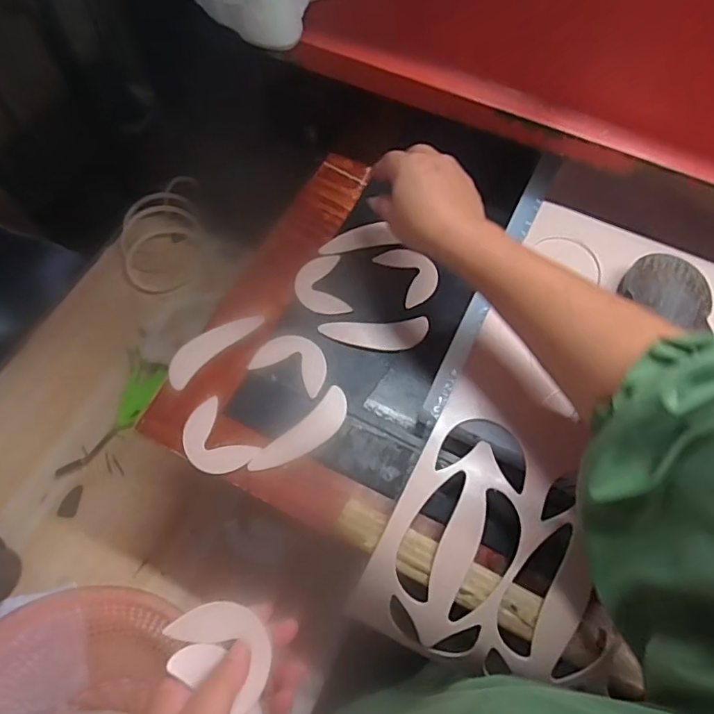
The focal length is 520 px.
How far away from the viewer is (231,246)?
0.909m

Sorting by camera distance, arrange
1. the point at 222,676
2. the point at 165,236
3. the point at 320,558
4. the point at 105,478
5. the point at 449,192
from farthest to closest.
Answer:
the point at 165,236 > the point at 105,478 > the point at 320,558 > the point at 449,192 > the point at 222,676

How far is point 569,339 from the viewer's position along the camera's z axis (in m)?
0.327

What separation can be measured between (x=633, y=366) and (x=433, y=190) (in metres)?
0.194

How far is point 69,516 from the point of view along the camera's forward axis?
67.9cm

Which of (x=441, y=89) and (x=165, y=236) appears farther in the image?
(x=165, y=236)

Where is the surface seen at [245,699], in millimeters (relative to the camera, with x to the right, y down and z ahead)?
(-67, 205, 310)

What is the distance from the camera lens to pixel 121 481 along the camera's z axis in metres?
0.702

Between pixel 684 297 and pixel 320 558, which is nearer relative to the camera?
pixel 684 297

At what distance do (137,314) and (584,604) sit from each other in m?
0.717

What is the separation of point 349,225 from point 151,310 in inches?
16.47

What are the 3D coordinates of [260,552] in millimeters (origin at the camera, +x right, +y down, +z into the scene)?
(-123, 249, 660)

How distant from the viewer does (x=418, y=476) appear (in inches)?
16.05

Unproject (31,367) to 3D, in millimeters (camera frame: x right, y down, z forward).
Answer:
(-485, 16, 773)

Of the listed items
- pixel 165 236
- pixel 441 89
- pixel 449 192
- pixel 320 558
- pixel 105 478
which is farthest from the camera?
pixel 165 236

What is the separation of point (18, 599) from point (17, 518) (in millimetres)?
101

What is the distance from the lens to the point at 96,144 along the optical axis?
1.249 meters

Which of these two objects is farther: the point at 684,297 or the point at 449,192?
the point at 684,297

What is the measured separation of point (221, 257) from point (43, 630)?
578 mm

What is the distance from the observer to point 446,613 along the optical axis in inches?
15.48

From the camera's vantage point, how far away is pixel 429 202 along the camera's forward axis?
390 millimetres

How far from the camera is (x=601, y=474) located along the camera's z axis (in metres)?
0.306

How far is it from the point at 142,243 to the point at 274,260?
0.450 m
